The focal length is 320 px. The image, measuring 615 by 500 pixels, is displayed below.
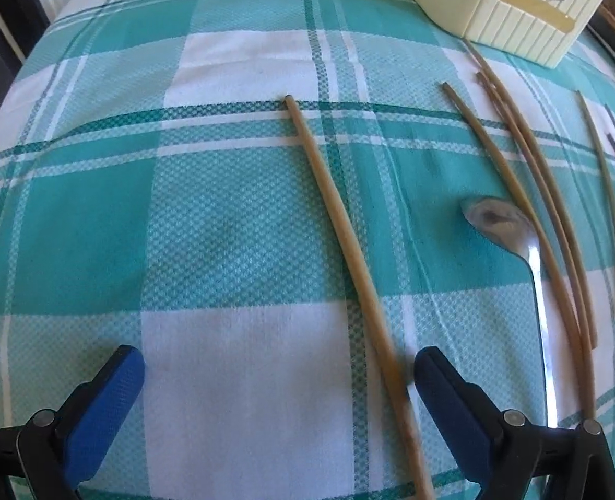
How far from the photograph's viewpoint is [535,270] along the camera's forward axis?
0.421 ft

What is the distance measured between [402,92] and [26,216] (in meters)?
0.211

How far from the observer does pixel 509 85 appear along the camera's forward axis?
18.6cm

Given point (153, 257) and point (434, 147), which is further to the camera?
point (434, 147)

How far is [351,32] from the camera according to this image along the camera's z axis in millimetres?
179

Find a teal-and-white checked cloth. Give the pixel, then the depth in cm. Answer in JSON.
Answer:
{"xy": [228, 235], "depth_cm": 12.3}

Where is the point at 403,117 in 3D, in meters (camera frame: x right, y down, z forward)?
(0.051, -0.069, 0.154)

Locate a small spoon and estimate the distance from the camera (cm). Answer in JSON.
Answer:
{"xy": [496, 220], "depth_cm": 12.9}

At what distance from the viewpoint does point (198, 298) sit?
4.48 inches

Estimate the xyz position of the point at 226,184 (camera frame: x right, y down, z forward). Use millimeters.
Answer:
(-34, -28, 131)

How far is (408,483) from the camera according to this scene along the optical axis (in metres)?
0.097

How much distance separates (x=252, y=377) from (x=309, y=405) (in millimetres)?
23

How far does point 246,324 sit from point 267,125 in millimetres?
91

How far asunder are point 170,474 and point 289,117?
0.530ft

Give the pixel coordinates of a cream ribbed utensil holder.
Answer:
(504, 1)

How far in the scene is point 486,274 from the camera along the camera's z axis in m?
0.131

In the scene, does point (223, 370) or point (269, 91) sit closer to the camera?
point (223, 370)

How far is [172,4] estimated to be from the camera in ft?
0.590

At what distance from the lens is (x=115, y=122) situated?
0.446 feet

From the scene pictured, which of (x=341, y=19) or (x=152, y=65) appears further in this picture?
(x=341, y=19)
